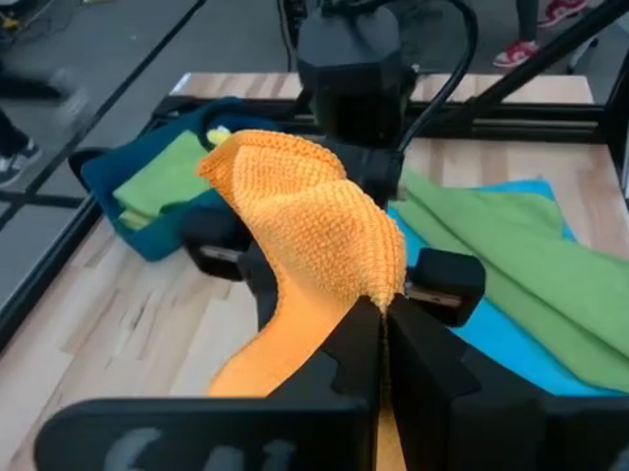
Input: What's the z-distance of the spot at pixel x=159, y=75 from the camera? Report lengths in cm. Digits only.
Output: 262.7
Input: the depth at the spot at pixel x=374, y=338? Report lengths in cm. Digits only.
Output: 7.8
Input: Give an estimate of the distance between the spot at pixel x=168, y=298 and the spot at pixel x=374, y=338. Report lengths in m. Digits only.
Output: 0.491
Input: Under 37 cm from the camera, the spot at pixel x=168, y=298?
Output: No
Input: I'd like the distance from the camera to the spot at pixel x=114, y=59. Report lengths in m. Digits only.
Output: 2.847
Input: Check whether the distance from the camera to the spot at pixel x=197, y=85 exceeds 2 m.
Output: No
